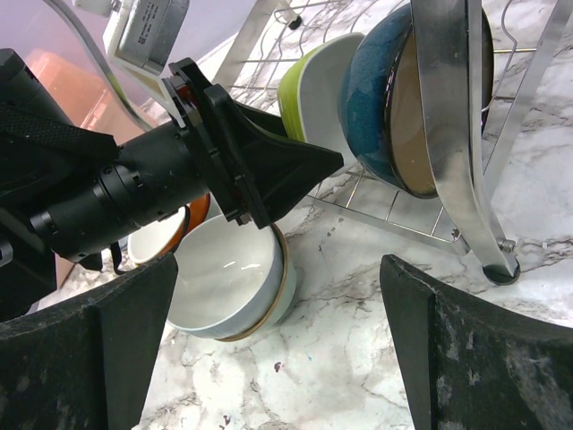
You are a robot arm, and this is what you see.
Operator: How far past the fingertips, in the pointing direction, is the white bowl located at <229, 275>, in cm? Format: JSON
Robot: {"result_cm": 9.7}
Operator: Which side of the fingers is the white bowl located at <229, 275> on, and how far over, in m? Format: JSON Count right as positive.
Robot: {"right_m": -0.052}
